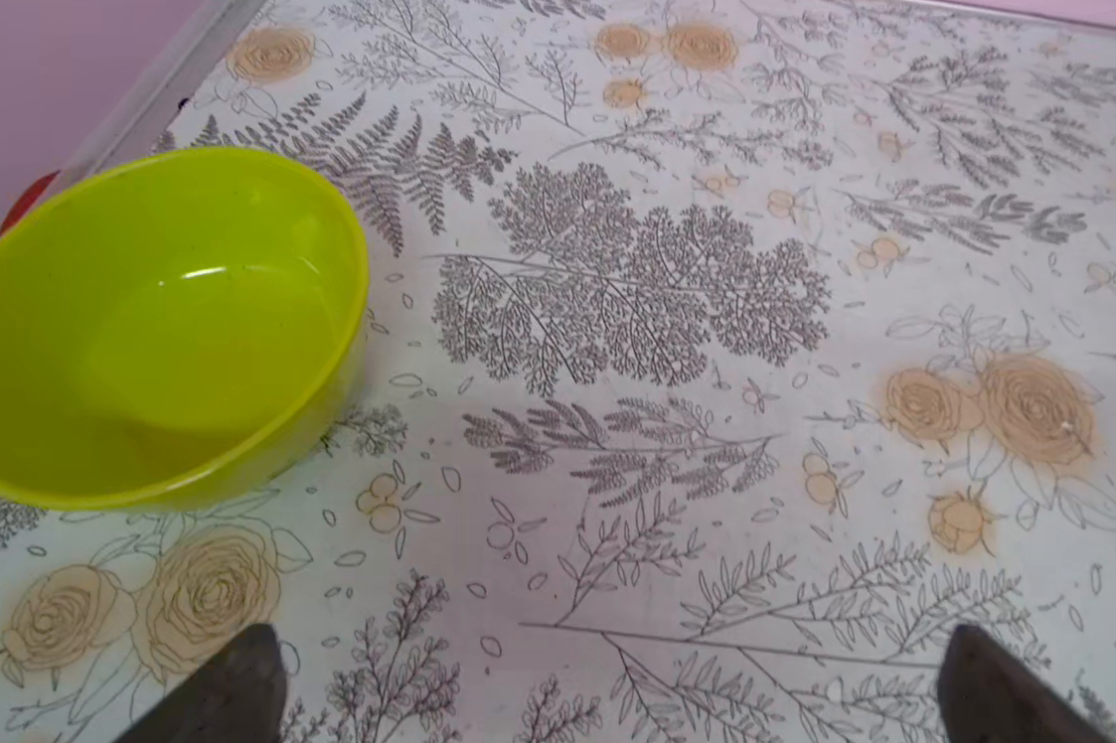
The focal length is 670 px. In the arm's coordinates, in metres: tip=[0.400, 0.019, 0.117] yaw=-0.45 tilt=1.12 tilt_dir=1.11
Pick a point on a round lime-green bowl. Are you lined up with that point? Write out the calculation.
Round lime-green bowl: at (142, 359)
Going straight down, the gripper lands at: (596, 742)
Offset right in the image ≈ -0.154 m
Offset up in the image ≈ 0.101 m
Image right, in the arm's axes = (cos(yaw), sin(yaw)) = (cos(-0.45), sin(-0.45)) = (0.900, -0.435)
Image up, in the arm's axes = (-sin(yaw), cos(yaw)) = (0.435, 0.900)
Move = offset right × image right + offset up × image up = -0.154 × (0.900, -0.435) + 0.101 × (0.435, 0.900) = (-0.095, 0.158) m
Goal = tip + move = (0.400, 0.019) + (-0.095, 0.158) = (0.305, 0.177) m
Distance to move = √((-0.095)² + 0.158²) = 0.184 m
Lined up (within 0.02 m)? 0.184 ≥ 0.02, so no
